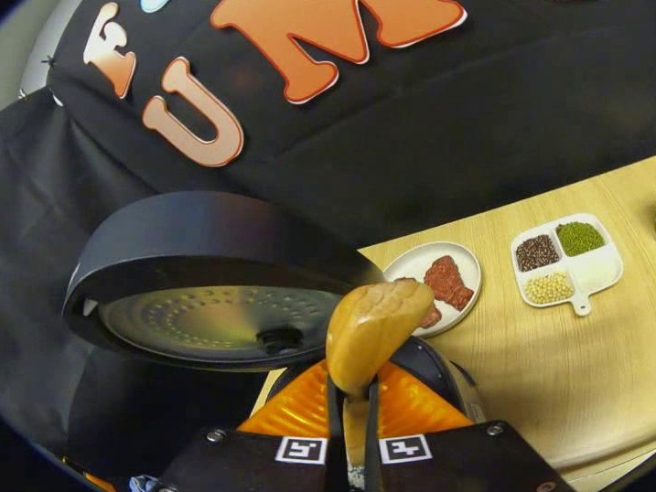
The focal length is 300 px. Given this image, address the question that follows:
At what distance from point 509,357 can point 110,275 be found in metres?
0.409

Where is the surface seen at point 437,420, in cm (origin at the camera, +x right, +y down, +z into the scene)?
(3.7, 7.1, 8.1)

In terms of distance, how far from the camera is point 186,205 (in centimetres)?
10.7

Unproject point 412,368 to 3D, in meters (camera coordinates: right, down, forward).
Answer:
(0.068, 0.118, 0.220)

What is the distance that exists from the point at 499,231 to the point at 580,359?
1.017 feet

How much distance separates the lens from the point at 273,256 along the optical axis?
10.5cm

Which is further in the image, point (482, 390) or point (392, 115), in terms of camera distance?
point (392, 115)

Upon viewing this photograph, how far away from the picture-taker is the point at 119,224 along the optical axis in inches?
3.99

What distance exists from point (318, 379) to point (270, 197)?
2.111 feet

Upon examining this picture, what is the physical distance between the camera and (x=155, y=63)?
45.3 centimetres

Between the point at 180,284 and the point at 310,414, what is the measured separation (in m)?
0.073

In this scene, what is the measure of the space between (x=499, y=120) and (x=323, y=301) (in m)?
0.451

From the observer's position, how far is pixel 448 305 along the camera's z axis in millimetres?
417

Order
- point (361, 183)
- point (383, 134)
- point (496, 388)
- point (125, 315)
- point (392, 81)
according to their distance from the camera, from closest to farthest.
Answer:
point (125, 315) < point (496, 388) < point (392, 81) < point (383, 134) < point (361, 183)

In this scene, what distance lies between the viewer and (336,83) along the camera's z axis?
42.7cm

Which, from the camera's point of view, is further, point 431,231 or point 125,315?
point 431,231

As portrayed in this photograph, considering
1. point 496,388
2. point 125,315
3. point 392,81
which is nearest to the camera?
point 125,315

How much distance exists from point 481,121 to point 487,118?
12mm

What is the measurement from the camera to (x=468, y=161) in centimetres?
47.3

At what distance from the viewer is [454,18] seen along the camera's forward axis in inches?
10.78

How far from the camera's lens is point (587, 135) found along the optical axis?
32.7 cm

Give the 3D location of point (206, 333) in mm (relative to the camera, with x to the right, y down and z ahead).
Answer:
(-97, 79, 210)

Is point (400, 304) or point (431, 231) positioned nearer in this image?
point (400, 304)
